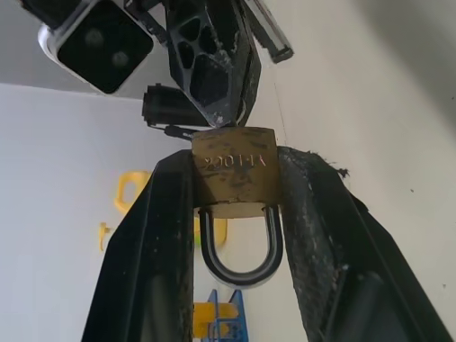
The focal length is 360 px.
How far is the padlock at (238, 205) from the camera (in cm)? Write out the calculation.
Physical size ≈ 4.3 cm
Endpoints: (234, 128), (243, 286)
Size in pixels = sqrt((243 - 234)^2 + (286 - 128)^2) = 158 px
Distance from the camera = focal length * physical size / size in pixels = 360 * 4.3 / 158 = 9.8 cm
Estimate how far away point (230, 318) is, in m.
0.57
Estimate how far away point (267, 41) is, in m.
0.16
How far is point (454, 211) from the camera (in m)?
0.20
